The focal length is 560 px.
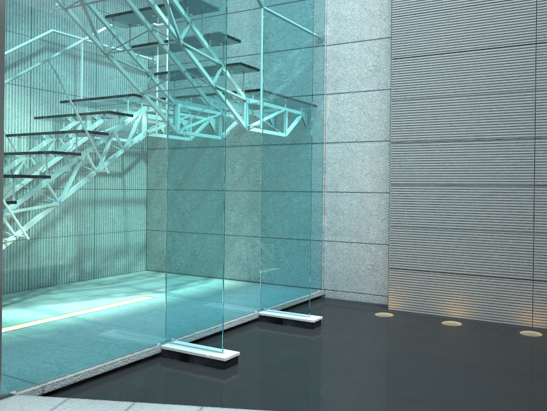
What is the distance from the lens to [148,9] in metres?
2.87

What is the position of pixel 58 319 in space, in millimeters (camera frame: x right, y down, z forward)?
(-928, 493, 2475)

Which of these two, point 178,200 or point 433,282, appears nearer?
point 178,200

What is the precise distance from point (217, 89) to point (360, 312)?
206cm

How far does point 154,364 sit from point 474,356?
5.55ft

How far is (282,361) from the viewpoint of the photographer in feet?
9.63

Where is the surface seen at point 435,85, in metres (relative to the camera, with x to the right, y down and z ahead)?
(1.16, -0.86, 3.97)

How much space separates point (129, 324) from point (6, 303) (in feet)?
2.28

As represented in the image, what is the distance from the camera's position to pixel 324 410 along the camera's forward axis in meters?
2.28

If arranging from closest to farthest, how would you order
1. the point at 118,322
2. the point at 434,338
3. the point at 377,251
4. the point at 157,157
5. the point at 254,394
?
the point at 254,394 < the point at 118,322 < the point at 157,157 < the point at 434,338 < the point at 377,251

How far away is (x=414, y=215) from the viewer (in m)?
4.06

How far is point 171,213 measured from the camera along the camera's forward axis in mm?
3017

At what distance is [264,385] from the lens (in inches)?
101

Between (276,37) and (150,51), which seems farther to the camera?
(276,37)

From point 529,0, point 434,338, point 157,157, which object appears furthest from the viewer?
point 529,0

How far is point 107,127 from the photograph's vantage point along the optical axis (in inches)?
105

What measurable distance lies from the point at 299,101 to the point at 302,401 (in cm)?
198

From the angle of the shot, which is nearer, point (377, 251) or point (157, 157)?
point (157, 157)

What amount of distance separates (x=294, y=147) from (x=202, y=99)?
96 cm

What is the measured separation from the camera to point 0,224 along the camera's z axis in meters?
2.22

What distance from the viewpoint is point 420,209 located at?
13.3 ft

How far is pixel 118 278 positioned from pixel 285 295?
51.9 inches

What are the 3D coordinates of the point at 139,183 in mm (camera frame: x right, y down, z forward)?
(-677, -110, 2858)
